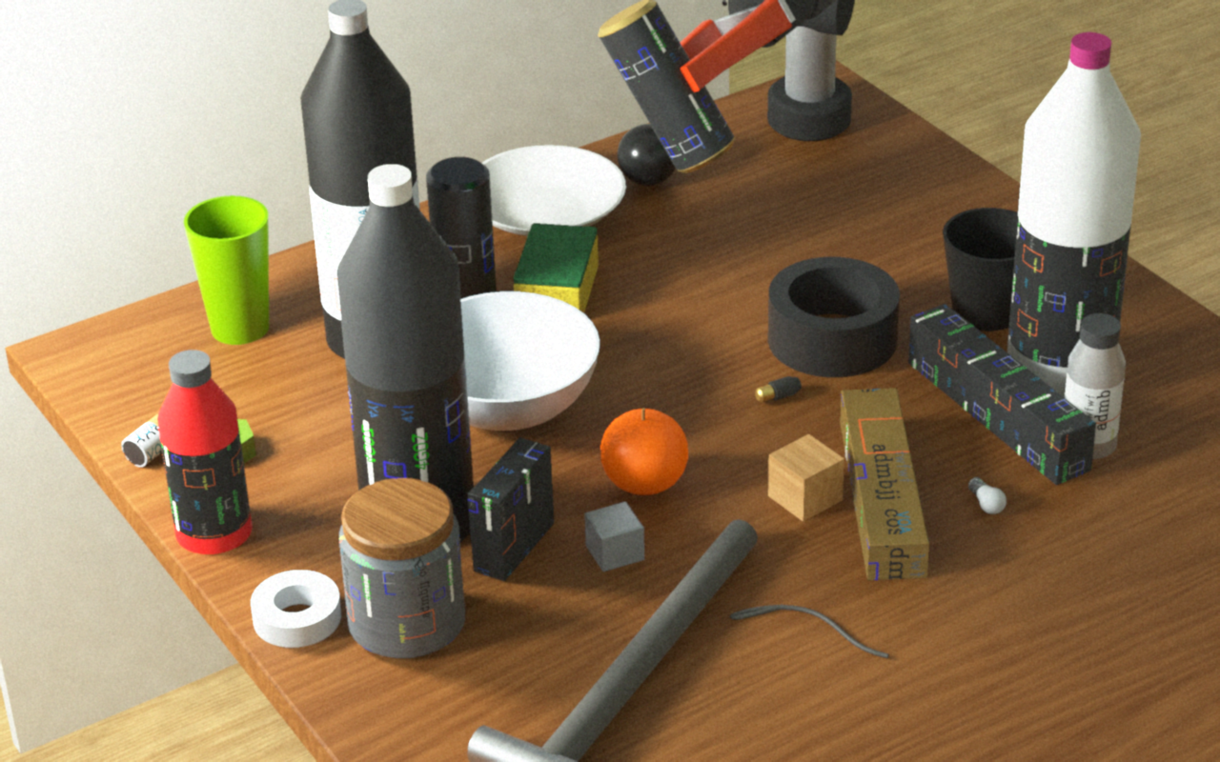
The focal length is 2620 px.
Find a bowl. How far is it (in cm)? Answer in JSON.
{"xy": [524, 358], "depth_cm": 217.1}
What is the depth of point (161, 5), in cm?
237.4
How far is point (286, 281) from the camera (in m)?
2.294
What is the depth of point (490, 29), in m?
2.594
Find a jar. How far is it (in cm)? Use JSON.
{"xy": [401, 568], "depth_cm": 183.7}
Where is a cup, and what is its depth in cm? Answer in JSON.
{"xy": [982, 265], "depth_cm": 215.6}
